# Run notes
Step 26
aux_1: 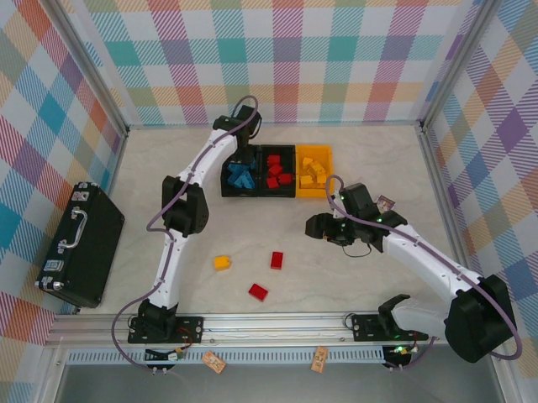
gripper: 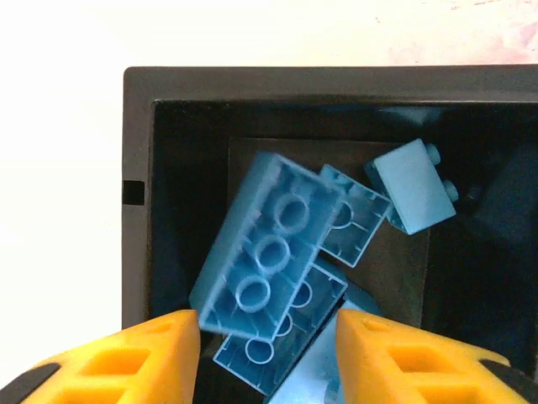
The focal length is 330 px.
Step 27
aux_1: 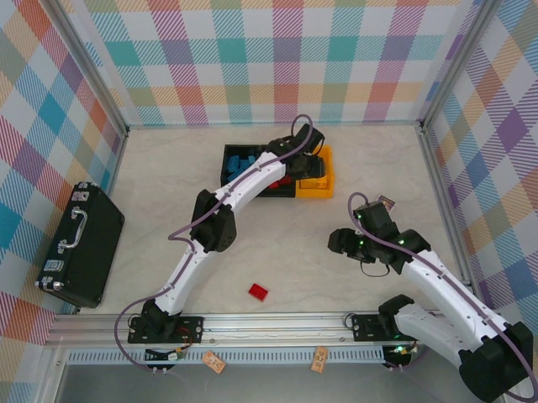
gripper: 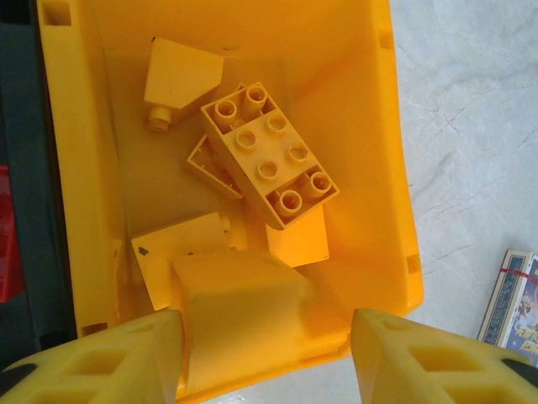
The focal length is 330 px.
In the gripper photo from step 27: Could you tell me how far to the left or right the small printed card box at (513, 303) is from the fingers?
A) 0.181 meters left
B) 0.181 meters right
B
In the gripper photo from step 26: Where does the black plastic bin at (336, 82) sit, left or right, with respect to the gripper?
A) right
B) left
A
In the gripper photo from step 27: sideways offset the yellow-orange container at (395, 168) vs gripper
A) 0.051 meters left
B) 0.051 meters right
B
